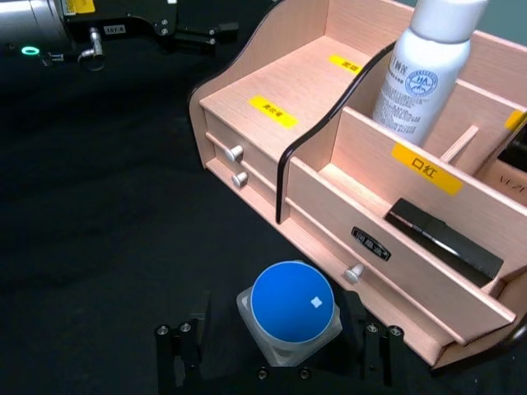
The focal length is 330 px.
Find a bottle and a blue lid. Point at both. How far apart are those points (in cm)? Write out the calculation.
Bottle: at (432, 48), depth ≈ 18.9 cm
Blue lid: at (291, 295), depth ≈ 21.1 cm
Gap across the image ≈ 17.2 cm
Depth gap = 21.1 - 18.9 = 2.2 cm
Straight-line distance = √(gap across the image² + depth gap²) = √(17.2² + 2.2²) = 17.3 cm
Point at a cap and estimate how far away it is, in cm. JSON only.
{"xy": [441, 20], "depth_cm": 17.7}
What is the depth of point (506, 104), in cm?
21.4
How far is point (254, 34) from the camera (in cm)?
29.0
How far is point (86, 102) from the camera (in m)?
0.426
